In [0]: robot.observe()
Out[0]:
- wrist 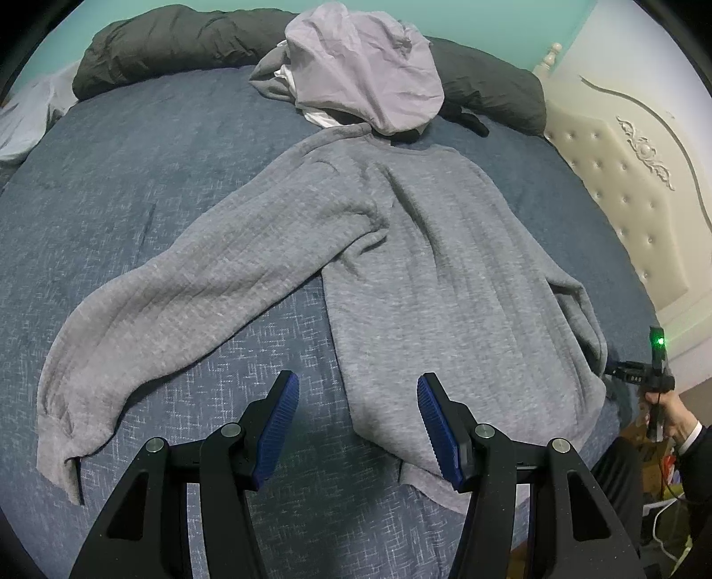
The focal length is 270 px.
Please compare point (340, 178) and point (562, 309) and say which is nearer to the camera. point (340, 178)
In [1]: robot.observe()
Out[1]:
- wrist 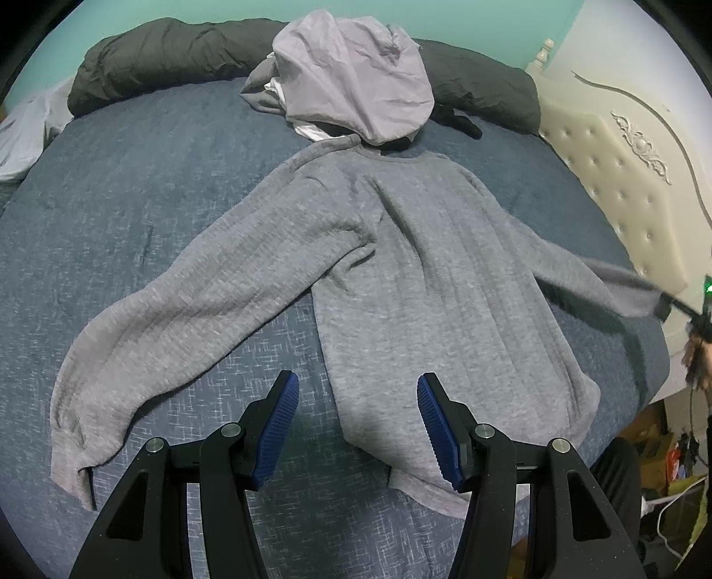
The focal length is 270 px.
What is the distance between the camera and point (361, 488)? 22.0 cm
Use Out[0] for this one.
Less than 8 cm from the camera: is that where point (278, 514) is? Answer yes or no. no
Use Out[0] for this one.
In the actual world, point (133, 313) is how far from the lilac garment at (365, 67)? 54.4 cm
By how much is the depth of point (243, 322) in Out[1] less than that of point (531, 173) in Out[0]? 44.1 cm
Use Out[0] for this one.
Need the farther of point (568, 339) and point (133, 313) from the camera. point (568, 339)
